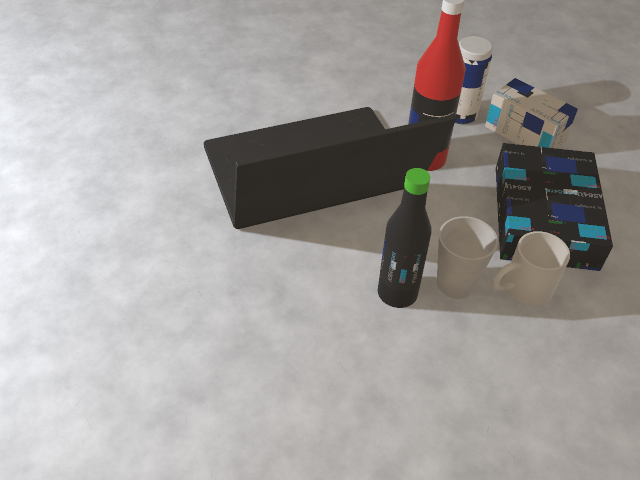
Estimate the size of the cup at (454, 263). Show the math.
Actual span ≈ 11.8 cm
Edge pixels: (441, 291), (477, 219)
Span in the image = √((477 - 441)² + (291 - 219)²) = 80 px
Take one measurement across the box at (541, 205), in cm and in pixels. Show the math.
Actual span ≈ 16.1 cm
Edge pixels: (497, 201), (605, 212)
Span in the image = √((605 - 497)² + (212 - 201)²) = 109 px
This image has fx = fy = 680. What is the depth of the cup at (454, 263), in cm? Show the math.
Depth = focal length × actual span / span in the image = 680 × 11.8 / 80 = 100.3 cm
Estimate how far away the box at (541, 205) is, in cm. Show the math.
Depth = focal length × actual span / span in the image = 680 × 16.1 / 109 = 100.4 cm
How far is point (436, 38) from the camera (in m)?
1.022
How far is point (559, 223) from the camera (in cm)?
101.7
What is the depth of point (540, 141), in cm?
118.8
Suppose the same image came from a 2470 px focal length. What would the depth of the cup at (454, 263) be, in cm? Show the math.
Depth = focal length × actual span / span in the image = 2470 × 11.8 / 80 = 364.3 cm
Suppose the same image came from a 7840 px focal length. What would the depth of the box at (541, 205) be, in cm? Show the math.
Depth = focal length × actual span / span in the image = 7840 × 16.1 / 109 = 1158.0 cm
